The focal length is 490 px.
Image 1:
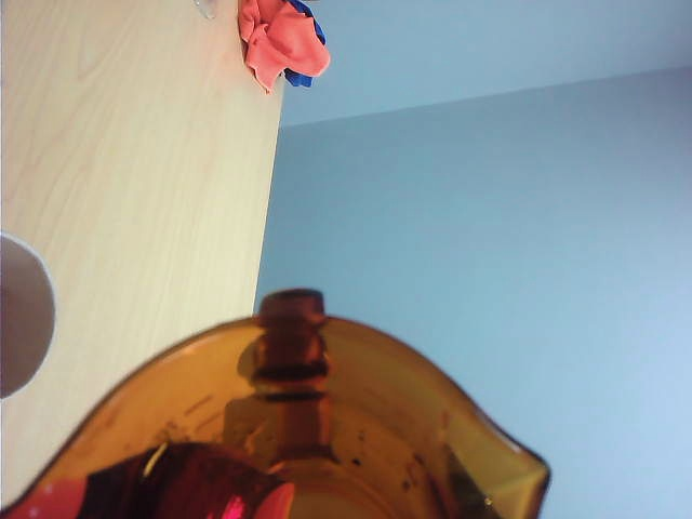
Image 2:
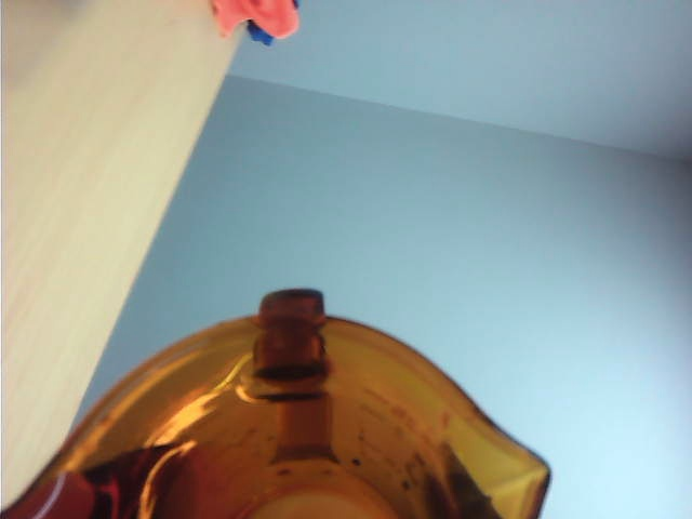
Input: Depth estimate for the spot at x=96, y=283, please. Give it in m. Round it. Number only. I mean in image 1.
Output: 0.4
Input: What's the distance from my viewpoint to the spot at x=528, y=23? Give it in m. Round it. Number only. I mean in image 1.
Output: 2.0
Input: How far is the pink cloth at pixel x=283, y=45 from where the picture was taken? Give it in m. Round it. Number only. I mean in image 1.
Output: 0.8
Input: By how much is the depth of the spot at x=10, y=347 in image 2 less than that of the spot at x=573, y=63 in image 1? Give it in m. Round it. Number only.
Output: 1.8
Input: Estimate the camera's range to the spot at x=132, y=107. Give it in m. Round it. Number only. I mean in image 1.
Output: 0.5
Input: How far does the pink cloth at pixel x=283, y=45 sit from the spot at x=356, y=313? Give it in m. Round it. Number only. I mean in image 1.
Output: 1.2
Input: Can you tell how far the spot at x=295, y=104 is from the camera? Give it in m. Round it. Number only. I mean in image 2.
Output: 2.3
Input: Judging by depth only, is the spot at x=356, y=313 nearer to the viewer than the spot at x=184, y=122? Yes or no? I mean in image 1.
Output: No
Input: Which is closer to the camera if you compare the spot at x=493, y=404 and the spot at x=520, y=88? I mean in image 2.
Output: spot at x=493, y=404
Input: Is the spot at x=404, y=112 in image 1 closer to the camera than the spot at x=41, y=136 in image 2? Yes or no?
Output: No
